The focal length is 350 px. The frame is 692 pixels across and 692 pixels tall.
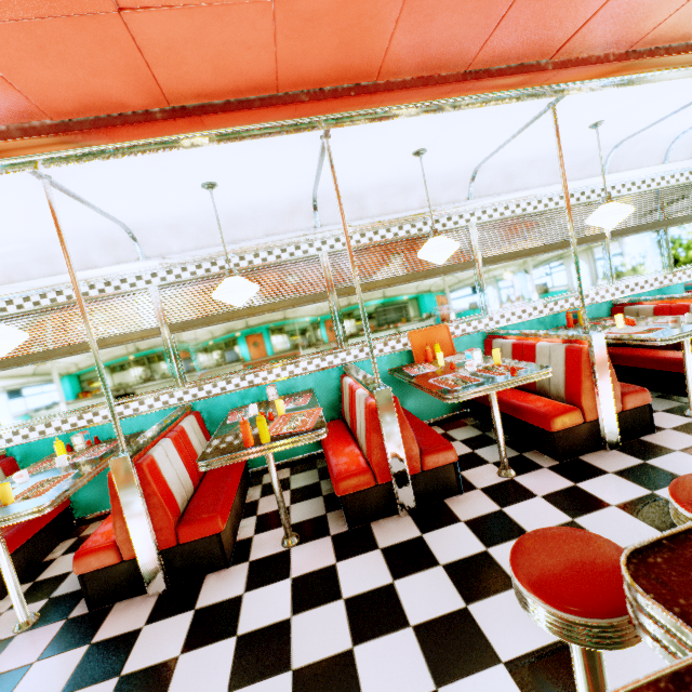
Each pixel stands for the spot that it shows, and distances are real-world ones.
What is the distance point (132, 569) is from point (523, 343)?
4192mm

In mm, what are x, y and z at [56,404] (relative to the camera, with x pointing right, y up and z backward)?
(-3280, -668, -3924)

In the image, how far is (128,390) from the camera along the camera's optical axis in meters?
4.04

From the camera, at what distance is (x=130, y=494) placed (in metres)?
2.51

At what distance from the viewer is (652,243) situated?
506 centimetres

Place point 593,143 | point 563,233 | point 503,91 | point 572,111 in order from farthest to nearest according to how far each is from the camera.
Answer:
1. point 563,233
2. point 593,143
3. point 572,111
4. point 503,91

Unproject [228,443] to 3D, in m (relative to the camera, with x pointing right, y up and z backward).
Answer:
(-0.96, -0.80, -2.83)

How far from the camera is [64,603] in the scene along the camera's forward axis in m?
2.72

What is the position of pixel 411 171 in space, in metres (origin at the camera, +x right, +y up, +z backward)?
(0.73, 1.94, -3.84)

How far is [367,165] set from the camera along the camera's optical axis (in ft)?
11.2

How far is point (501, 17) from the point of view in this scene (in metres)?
2.02

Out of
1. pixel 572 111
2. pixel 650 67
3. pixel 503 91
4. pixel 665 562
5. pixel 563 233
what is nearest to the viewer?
pixel 665 562

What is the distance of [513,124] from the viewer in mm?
3227

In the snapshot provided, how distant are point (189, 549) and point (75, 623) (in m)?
0.87

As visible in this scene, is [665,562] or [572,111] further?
[572,111]

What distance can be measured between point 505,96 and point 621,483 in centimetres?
304

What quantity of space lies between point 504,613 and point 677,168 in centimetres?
625

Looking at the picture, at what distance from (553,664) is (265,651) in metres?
1.47

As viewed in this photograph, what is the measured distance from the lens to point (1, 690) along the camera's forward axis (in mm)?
2070

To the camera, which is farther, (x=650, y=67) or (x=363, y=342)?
(x=363, y=342)

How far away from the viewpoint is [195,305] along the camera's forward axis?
4047 mm

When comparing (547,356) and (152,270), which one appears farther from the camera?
(152,270)

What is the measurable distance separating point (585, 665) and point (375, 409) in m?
1.86
